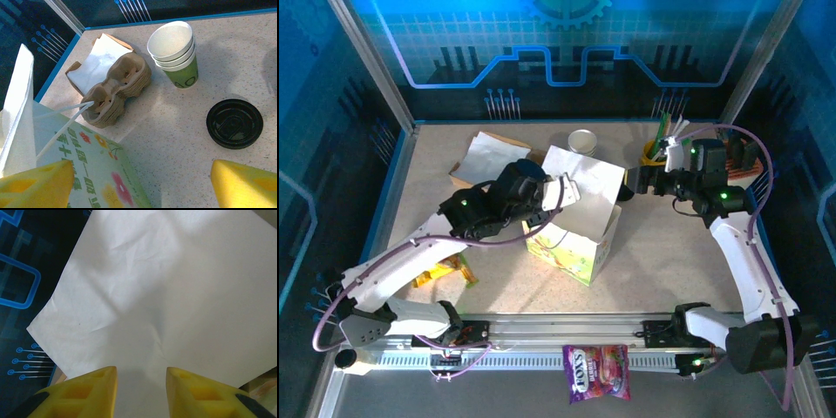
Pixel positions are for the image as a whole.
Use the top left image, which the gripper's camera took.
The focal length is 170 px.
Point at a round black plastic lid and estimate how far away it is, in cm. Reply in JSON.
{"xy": [235, 123], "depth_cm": 31.2}
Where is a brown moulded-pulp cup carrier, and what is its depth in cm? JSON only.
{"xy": [117, 88], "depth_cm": 42.6}
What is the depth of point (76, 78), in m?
0.592
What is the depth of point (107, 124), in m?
0.431
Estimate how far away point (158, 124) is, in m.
0.415
